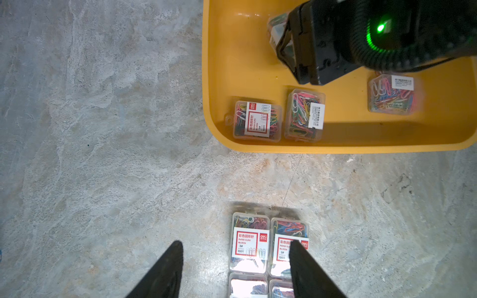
The yellow plastic tray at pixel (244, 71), left or right of the fingertips, and how much in mm? 15mm right
Which vertical adjustment, up or down in the camera picture, aims the jaws straight at the yellow plastic tray? up
How far from the camera would you say the yellow plastic tray is in mm? ~275mm
